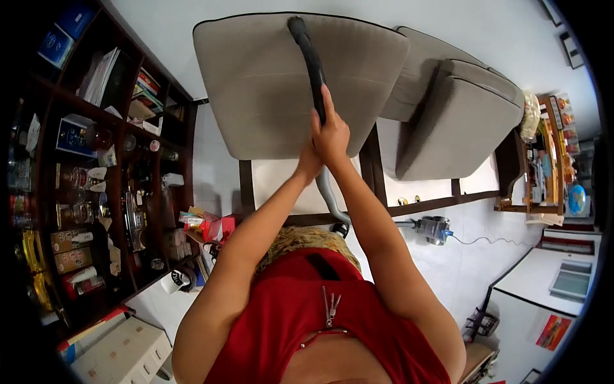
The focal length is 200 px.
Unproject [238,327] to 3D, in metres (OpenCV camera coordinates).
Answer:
(-0.088, 0.185, 0.187)

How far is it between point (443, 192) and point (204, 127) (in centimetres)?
189.9

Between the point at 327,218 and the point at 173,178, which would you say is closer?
the point at 173,178

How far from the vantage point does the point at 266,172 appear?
3.889 feet

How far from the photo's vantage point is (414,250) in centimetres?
151.3

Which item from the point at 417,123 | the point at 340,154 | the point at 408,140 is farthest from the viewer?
the point at 408,140

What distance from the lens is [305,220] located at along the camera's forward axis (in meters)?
1.429

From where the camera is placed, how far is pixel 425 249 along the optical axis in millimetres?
1483

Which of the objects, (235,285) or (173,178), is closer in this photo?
(235,285)

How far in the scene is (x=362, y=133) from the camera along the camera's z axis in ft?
3.019

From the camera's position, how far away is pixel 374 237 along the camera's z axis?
0.341m

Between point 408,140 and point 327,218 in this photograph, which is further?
point 327,218

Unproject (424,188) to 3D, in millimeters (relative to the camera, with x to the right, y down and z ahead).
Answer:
(828, 50, 1216)

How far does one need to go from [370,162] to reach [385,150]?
0.154m

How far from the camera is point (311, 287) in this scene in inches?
12.30

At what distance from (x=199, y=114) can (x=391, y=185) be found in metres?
1.511

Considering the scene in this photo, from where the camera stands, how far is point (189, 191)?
127.9 cm

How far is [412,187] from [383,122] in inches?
19.09

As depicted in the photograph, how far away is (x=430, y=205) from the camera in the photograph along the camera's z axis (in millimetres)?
1261

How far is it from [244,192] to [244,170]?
126 mm

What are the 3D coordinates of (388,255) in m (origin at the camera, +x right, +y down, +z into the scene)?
(0.143, 0.130, 0.310)

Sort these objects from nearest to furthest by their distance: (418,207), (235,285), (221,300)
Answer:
1. (221,300)
2. (235,285)
3. (418,207)

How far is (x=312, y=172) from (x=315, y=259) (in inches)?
7.79
